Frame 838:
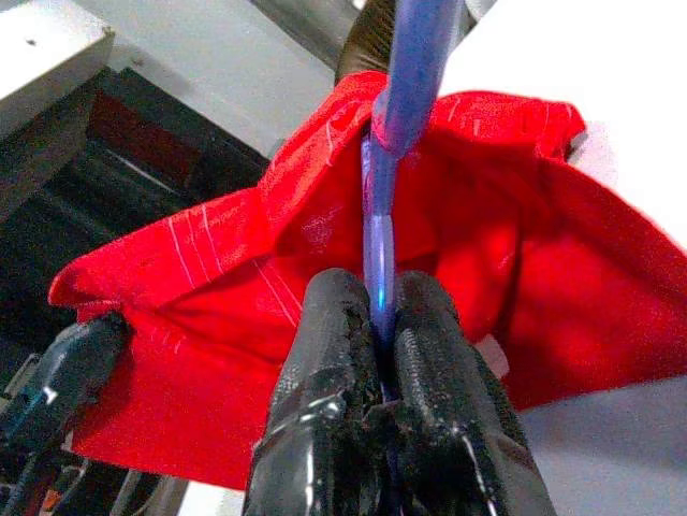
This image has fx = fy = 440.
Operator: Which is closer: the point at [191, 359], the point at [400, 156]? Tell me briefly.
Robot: It's the point at [400, 156].
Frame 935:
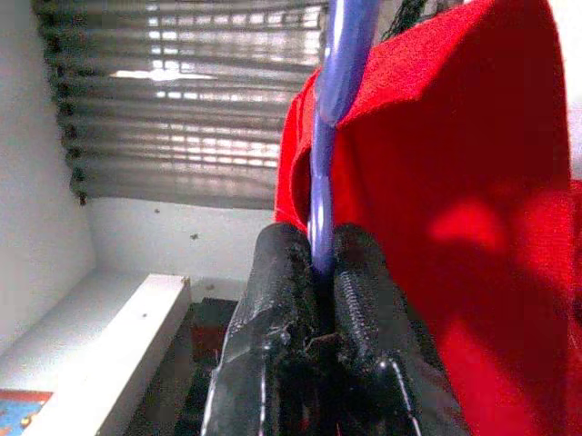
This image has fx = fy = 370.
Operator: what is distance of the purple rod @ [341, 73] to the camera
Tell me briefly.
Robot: 6.2 cm.
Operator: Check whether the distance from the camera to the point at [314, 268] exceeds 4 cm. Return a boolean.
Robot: true
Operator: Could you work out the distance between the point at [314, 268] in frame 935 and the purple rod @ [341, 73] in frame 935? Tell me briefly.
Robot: Estimated: 3.7 cm.
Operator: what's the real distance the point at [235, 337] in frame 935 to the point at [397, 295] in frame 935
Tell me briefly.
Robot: My estimate is 3.0 cm.
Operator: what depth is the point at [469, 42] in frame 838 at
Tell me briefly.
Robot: Its depth is about 55.2 cm.
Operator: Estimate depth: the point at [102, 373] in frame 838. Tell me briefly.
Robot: I'd estimate 21.4 cm.
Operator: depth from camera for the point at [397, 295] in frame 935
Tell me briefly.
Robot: The point at [397, 295] in frame 935 sits about 6.8 cm away.
